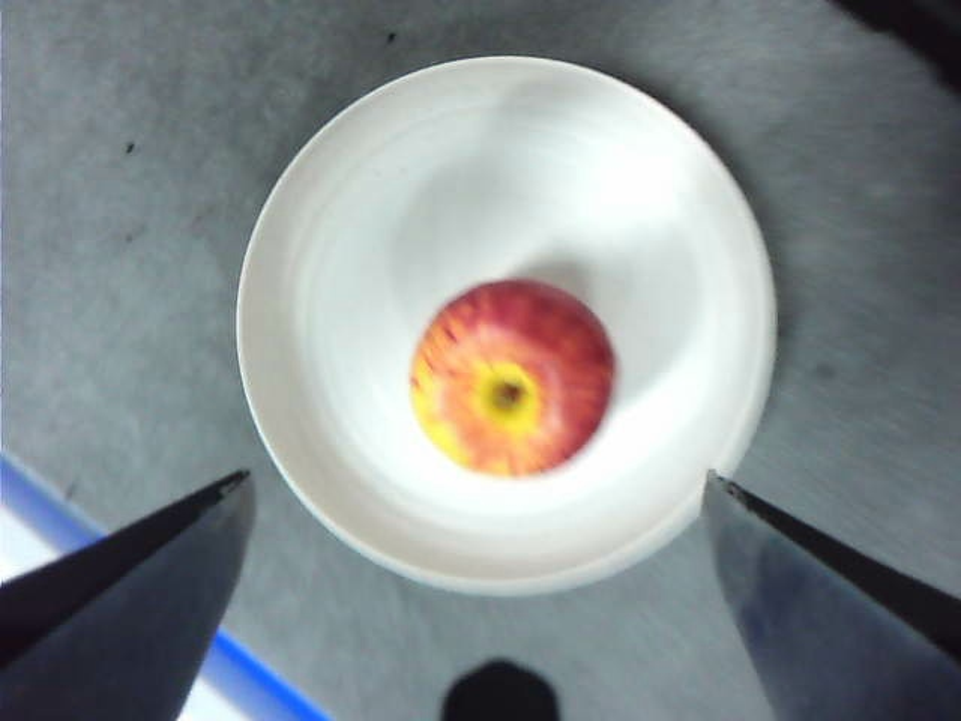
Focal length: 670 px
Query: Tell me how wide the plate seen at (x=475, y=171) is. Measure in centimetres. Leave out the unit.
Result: 20.1
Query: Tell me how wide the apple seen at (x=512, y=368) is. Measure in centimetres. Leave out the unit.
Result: 6.5
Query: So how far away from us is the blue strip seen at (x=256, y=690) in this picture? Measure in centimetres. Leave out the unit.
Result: 31.2
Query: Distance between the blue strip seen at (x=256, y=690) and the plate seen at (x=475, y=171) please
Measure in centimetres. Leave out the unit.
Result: 25.2
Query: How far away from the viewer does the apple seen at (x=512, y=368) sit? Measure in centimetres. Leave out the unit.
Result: 21.0
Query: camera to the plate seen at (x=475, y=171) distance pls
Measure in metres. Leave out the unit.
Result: 0.266
